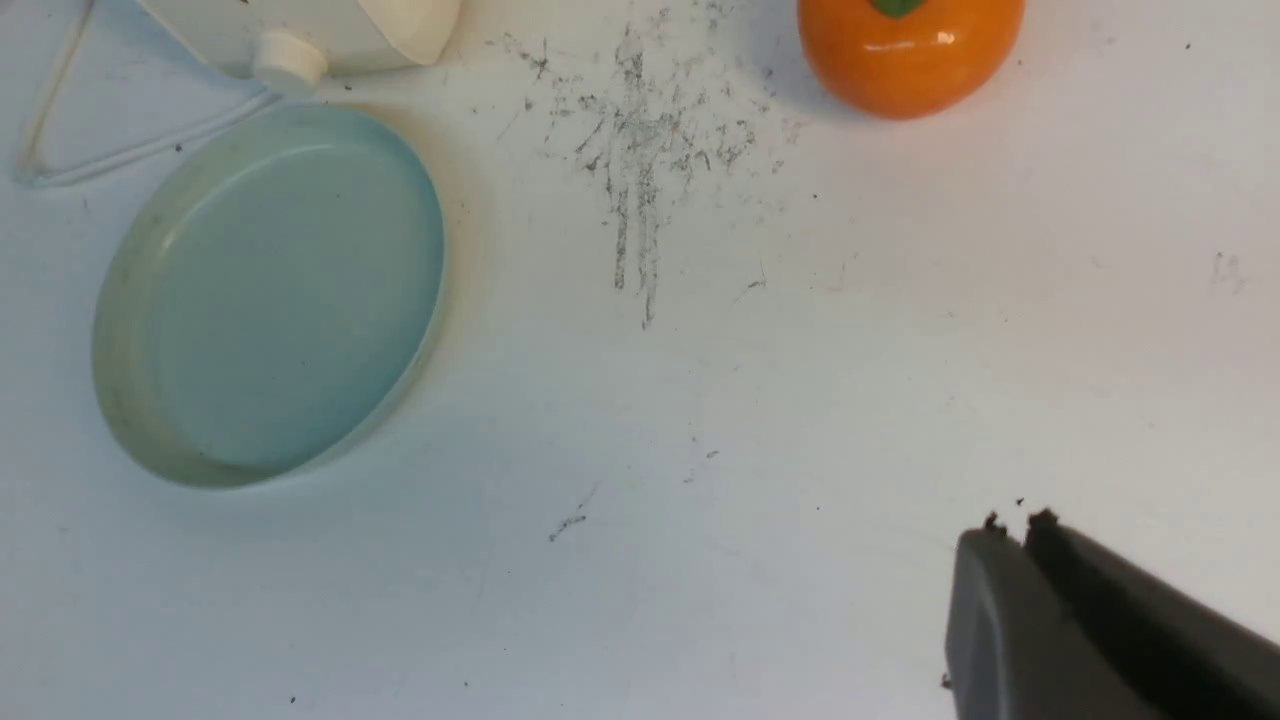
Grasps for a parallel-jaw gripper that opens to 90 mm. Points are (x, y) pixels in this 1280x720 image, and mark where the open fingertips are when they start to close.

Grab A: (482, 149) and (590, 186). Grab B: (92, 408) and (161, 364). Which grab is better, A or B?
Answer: B

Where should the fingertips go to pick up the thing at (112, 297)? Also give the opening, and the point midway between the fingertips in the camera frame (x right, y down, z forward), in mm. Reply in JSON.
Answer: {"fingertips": [[364, 353], [405, 443]], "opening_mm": 50, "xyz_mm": [-119, 9, 394]}

